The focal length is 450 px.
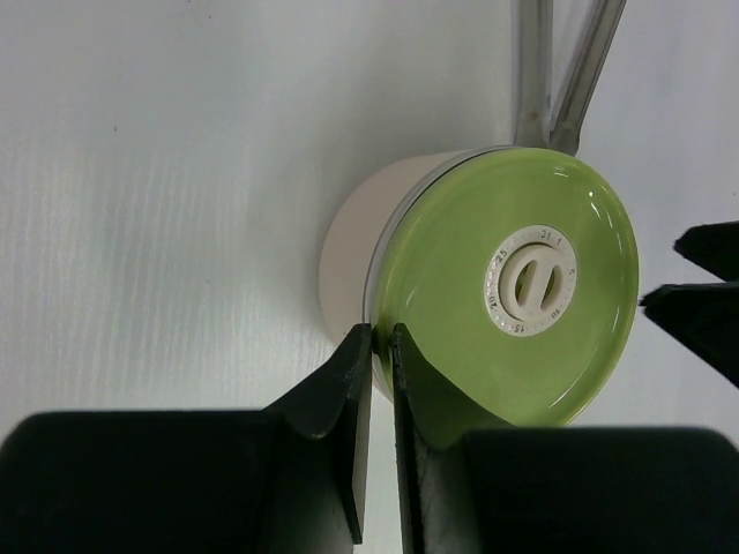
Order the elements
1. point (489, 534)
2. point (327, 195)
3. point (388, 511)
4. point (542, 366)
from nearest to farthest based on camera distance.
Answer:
point (489, 534)
point (542, 366)
point (327, 195)
point (388, 511)

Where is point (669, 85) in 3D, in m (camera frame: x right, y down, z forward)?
(0.183, -0.119, 0.277)

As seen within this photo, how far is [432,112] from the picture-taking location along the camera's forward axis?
21.3 centimetres

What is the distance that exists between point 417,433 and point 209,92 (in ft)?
0.516

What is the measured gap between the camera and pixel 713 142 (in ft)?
1.005

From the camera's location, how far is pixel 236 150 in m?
0.180

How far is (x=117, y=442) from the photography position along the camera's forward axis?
0.033 metres

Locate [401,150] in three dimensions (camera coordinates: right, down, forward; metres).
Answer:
(0.012, -0.059, 0.210)

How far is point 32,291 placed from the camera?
6.31 inches

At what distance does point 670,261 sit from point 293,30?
11.30 inches

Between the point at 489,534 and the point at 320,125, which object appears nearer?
the point at 489,534

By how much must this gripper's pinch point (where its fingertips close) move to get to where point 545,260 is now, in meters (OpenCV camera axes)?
(0.061, -0.025, 0.014)

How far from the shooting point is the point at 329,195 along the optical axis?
0.200 m

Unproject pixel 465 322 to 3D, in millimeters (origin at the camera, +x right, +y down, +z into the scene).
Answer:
(32, 16, 159)

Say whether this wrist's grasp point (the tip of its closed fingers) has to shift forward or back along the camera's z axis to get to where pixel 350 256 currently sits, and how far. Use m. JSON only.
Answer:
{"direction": "forward", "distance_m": 0.032}

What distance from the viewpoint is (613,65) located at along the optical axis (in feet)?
0.835

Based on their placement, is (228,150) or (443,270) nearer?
(443,270)

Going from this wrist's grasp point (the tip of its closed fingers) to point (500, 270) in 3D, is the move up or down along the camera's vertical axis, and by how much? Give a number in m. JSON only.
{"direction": "up", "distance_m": 0.022}

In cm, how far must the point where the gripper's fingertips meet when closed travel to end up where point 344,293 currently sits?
3.9

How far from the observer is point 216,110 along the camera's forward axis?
6.84 inches

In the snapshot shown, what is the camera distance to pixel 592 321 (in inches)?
7.07

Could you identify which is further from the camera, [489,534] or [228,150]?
[228,150]

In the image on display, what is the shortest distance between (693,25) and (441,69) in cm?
18.7

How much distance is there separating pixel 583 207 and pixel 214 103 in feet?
0.478

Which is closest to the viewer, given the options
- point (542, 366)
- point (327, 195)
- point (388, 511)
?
point (542, 366)

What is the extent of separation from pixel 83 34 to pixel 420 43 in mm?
133

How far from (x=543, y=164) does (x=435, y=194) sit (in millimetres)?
43
